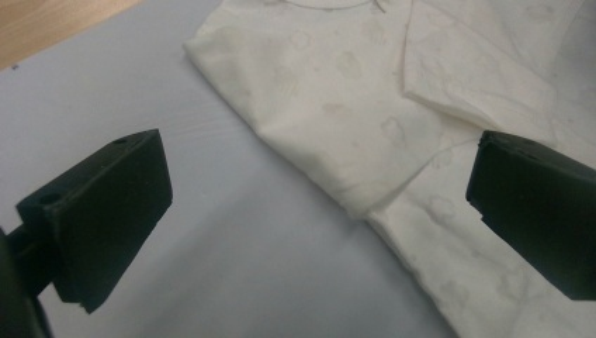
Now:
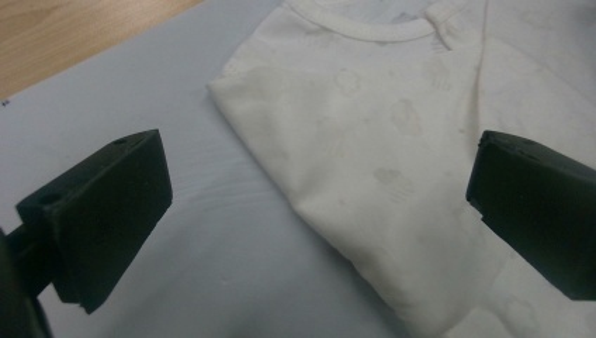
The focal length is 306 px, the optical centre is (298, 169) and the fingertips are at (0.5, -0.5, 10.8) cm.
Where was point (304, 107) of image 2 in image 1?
[263, 58]
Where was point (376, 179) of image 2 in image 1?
[324, 111]
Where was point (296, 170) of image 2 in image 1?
[258, 104]
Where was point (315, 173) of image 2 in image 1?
[274, 107]
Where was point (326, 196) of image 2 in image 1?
[283, 123]
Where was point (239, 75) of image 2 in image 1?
[209, 34]
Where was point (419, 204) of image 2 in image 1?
[355, 122]
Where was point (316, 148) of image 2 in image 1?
[274, 88]
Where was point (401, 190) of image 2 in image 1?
[343, 116]
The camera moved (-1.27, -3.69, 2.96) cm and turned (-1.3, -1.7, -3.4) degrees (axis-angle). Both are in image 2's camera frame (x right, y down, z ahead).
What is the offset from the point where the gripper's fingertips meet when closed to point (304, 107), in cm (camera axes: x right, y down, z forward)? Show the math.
Match in image 1: (263, 58)
Lens distortion: small
Corrected for the turn = (263, 58) rotated by (1.3, 1.7, 3.4) degrees = (279, 49)
Shift in y = 49 - 107 = -58 px
Pixels from centre = 49 - 169 = -120 px
Depth = (focal length × move down - pixels from centre × move ahead) / shift = (306 × (-3.69) - (-120) × 2.96) / (-58) = (-1129.14 - (-355.2)) / (-58) = -773.94 / (-58) = 13.3 cm
Right of the camera = (x - centre x) × depth / focal length = (304 - 298) × 13.3 / 306 = 0.3 cm
Down from the camera = (y - centre y) × depth / focal length = (107 - 169) × 13.3 / 306 = -2.7 cm
Offset = (right, down, depth) - fingertips = (0.3, -2.7, 13.3) - (0.5, -0.5, 10.8) = (-0.2, -2.2, 2.5) cm
Would the fingertips close on that exact spot? no
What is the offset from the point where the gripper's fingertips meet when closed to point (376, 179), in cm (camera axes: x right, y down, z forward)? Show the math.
Match in image 1: (324, 111)
Lens distortion: small
Corrected for the turn = (324, 111) rotated by (1.3, 1.7, 3.4) degrees = (337, 106)
Shift in y = 106 - 179 = -73 px
Pixels from centre = 106 - 169 = -63 px
Depth = (focal length × move down - pixels from centre × move ahead) / shift = (306 × (-3.69) - (-63) × 2.96) / (-73) = (-1129.14 - (-186.48)) / (-73) = -942.66 / (-73) = 12.9 cm
Right of the camera = (x - centre x) × depth / focal length = (376 - 298) × 12.9 / 306 = 3.3 cm
Down from the camera = (y - centre y) × depth / focal length = (179 - 169) × 12.9 / 306 = 0.4 cm
Offset = (right, down, depth) - fingertips = (3.3, 0.4, 12.9) - (0.5, -0.5, 10.8) = (2.8, 0.9, 2.1) cm
Would the fingertips close on that exact spot? no
